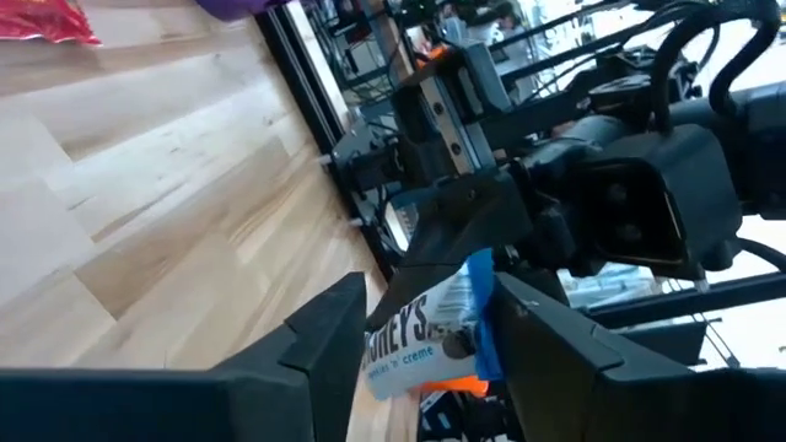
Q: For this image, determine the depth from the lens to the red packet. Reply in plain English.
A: That's 9.2 in.
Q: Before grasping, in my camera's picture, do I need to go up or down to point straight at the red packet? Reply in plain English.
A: The answer is up.
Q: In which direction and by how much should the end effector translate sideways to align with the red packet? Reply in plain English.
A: Approximately 8.8 in to the left.
